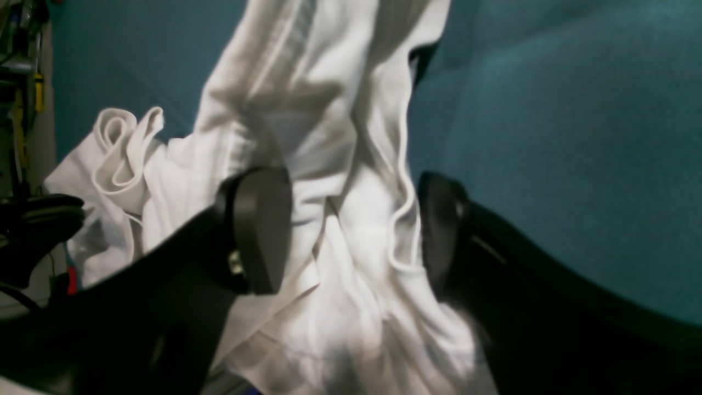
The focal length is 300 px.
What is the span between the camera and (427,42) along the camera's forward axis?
0.355 ft

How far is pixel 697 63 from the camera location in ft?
0.250

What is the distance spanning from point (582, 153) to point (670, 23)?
0.127ft

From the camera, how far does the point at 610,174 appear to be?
0.292ft

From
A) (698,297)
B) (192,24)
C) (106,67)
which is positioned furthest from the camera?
(106,67)

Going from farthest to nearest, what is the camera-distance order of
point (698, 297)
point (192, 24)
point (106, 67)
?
point (106, 67), point (192, 24), point (698, 297)

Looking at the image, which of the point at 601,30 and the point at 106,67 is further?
the point at 106,67

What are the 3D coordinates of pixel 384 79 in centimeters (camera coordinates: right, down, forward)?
(1.1, -4.2, 10.8)

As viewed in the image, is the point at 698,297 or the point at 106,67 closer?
the point at 698,297

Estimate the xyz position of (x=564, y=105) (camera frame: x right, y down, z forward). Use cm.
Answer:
(6.7, -2.9, 9.4)

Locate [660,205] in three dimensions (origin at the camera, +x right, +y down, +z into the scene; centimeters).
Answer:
(8.7, 0.2, 8.3)

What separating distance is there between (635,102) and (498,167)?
40 millimetres

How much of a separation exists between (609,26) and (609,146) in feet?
0.113

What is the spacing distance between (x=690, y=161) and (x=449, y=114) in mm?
69

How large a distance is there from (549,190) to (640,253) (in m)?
0.029

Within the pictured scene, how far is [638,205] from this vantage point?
8.6 centimetres

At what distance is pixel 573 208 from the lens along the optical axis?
0.095 metres

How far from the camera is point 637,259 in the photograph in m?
0.087

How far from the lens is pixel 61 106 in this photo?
1.616ft

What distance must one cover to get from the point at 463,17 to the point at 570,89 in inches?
1.81

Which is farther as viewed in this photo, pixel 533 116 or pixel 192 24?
pixel 192 24

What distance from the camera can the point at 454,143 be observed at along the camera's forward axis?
0.116m

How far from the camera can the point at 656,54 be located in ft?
0.264
